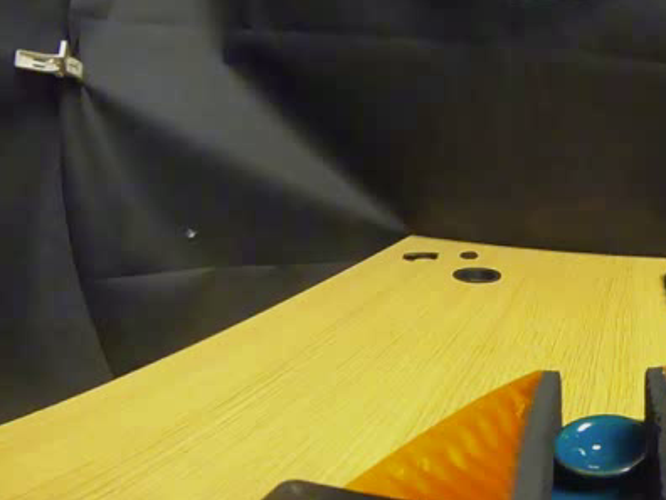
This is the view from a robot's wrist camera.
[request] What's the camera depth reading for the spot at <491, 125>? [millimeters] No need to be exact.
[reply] 613 millimeters
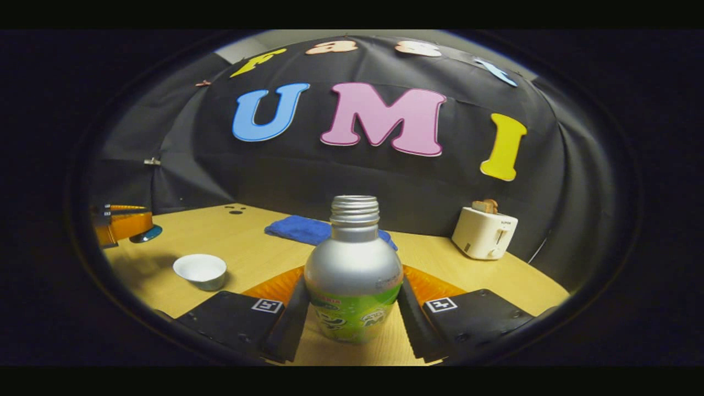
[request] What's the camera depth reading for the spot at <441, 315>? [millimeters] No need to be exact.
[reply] 57 millimeters
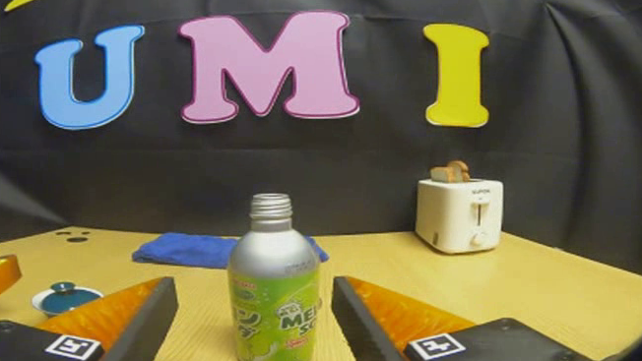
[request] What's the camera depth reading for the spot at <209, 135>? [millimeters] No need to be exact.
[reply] 602 millimeters
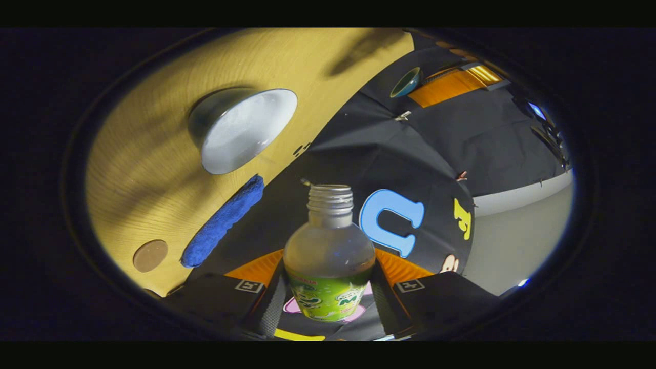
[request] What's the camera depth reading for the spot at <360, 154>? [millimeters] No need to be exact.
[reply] 607 millimeters
